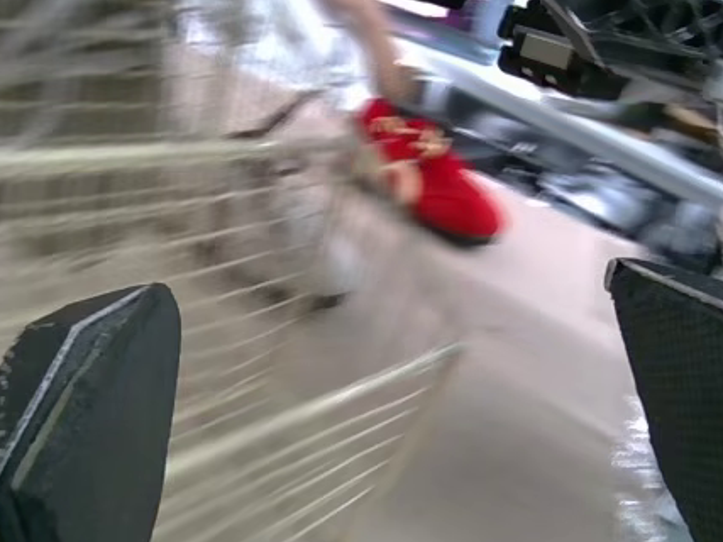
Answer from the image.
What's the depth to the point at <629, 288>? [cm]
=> 9.9
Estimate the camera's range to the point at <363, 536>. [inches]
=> 10.2
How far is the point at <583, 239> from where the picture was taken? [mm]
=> 627
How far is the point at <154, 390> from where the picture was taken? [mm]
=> 86
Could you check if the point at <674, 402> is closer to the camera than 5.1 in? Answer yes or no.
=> yes
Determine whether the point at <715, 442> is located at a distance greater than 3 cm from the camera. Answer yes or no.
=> yes
